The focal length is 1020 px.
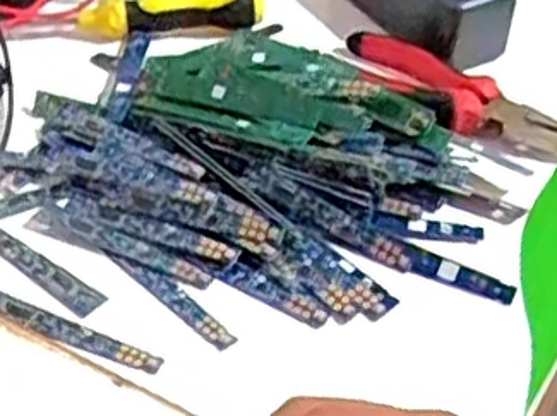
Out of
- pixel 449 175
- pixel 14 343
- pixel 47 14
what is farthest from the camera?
pixel 47 14

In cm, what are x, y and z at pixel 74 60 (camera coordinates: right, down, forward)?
(-12.5, -9.0, 62.6)

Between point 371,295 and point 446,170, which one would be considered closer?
point 371,295

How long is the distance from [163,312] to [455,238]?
0.15 meters

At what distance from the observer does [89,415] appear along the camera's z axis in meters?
0.42

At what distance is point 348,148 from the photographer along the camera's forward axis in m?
0.54

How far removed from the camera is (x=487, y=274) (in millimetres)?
501

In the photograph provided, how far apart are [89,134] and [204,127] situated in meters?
0.06

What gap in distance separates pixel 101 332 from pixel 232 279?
0.226 feet

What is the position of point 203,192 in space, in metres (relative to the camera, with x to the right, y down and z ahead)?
(-0.038, -0.008, 0.515)

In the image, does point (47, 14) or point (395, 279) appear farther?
point (47, 14)

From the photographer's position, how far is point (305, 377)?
45.8 cm

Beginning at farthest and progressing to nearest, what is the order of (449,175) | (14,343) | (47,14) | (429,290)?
(47,14), (449,175), (429,290), (14,343)

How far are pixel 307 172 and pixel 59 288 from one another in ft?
0.46

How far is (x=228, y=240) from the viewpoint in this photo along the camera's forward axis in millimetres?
502

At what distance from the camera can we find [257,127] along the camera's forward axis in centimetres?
54.4

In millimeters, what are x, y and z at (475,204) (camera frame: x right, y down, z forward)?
(104, -2, 541)

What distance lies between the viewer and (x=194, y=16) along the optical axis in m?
0.64

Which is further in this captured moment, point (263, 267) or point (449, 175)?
point (449, 175)

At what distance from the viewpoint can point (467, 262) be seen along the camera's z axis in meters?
0.51

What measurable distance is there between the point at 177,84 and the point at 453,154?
158mm

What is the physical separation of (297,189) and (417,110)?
0.08 metres

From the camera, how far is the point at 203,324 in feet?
1.56
